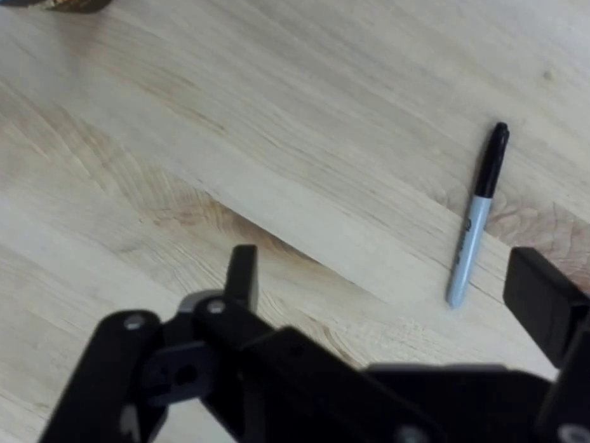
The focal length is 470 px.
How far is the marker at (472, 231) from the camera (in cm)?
33.1
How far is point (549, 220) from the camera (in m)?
0.33
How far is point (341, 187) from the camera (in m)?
0.34
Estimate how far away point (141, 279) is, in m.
0.38
